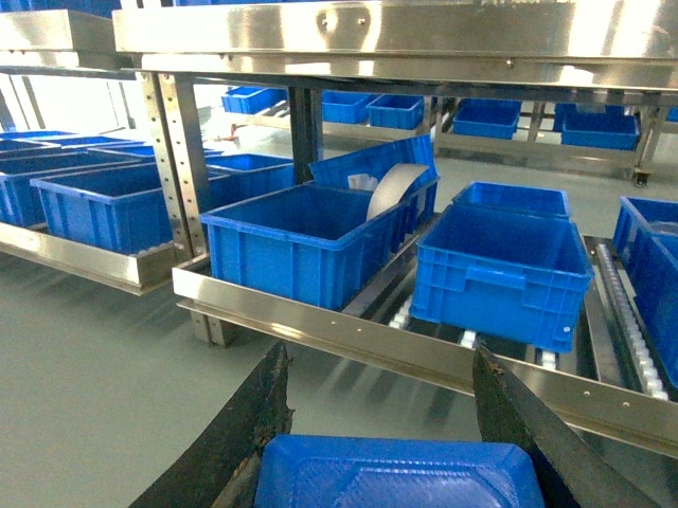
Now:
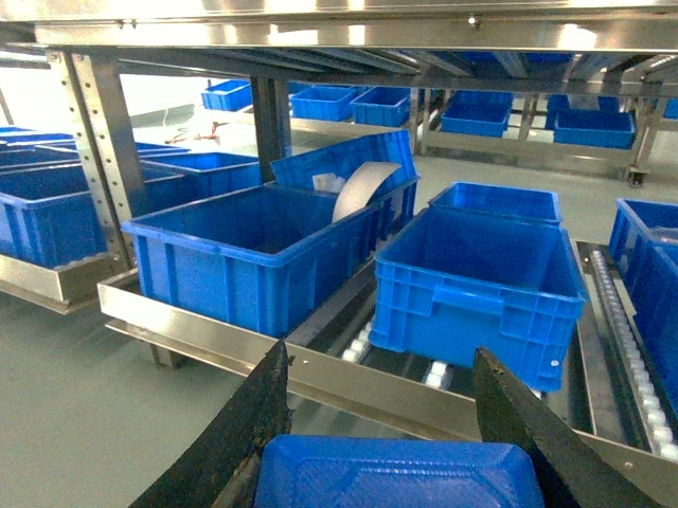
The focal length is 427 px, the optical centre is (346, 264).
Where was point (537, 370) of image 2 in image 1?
[552, 335]
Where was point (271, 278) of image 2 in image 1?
[332, 260]
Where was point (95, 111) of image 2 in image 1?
[174, 121]
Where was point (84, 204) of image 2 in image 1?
[154, 200]
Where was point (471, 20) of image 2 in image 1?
[509, 62]
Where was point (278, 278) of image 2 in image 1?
[337, 260]
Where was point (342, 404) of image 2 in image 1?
[387, 364]
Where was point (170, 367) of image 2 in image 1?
[221, 346]
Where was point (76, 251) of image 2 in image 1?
[145, 241]
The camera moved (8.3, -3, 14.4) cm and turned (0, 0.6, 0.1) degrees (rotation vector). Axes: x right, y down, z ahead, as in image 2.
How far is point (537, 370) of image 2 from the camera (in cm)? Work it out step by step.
Same point in image 1: (552, 335)
Lens distortion: small
Corrected for the turn = (552, 335) rotated by (0, -0.6, -0.1) degrees = (547, 334)
Parallax in y = 334 - 370 = -36 px
Pixels from centre = 334 - 264 = 70 px
Depth = (focal length * move down - pixels from centre * move ahead) / parallax = (427 * (-3) - 70 * 14.4) / (-36) = (-1281 - 1008) / (-36) = -2289 / (-36) = 63.6 cm
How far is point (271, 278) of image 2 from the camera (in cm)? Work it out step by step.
Same point in image 1: (332, 260)
Lens distortion: small
Corrected for the turn = (332, 260) rotated by (0, -0.6, -0.1) degrees = (328, 260)
Parallax in x = 328 - 271 = 57 px
Pixels from centre = 328 - 346 = -18 px
Depth = (focal length * move right - pixels from centre * move ahead) / parallax = (427 * 8.3 - (-18) * 14.4) / 57 = (3544.1 - (-259.2)) / 57 = 3803.3 / 57 = 66.7 cm
